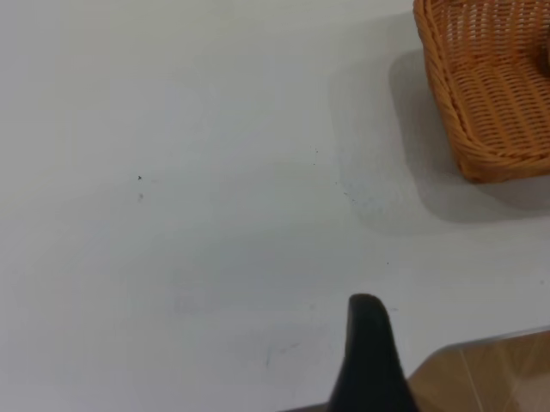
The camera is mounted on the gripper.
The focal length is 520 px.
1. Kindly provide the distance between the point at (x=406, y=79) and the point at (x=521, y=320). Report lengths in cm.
25.9
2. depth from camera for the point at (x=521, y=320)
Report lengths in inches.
16.5
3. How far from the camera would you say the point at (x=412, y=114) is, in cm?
51.7
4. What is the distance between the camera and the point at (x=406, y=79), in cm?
53.8
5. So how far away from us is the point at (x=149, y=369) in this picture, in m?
0.409
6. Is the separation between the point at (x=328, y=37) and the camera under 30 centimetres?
No
